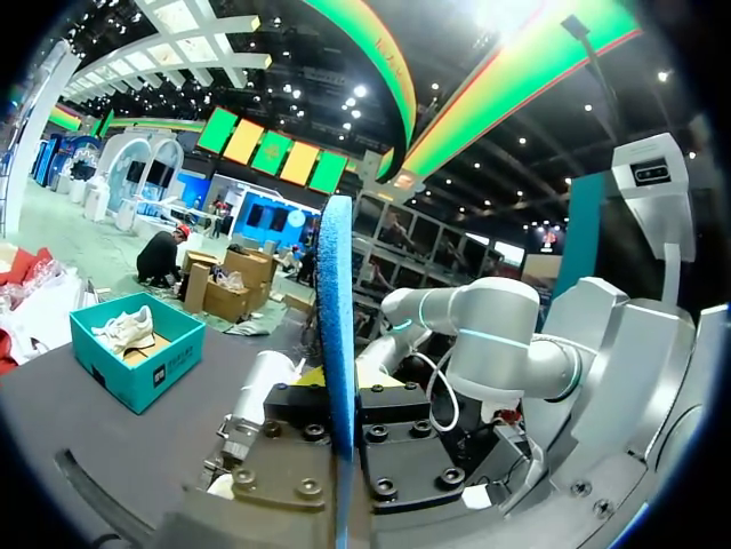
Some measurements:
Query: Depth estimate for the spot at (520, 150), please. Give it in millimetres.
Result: approximately 4096 mm
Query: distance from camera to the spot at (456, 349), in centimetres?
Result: approximately 32.7 cm
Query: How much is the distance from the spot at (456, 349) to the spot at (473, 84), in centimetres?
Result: approximately 428.2 cm
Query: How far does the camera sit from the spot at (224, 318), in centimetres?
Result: approximately 253.4 cm
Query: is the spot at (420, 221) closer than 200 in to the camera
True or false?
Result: true
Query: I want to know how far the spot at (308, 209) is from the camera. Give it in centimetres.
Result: approximately 636.3 cm
